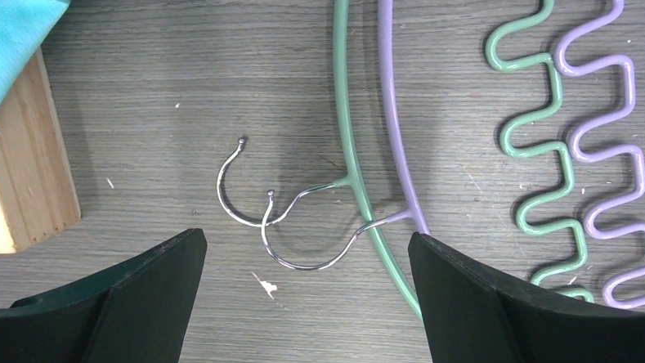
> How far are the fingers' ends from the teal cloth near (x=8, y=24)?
16.3 centimeters
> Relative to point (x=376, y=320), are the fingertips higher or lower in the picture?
higher
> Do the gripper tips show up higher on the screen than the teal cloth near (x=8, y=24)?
no
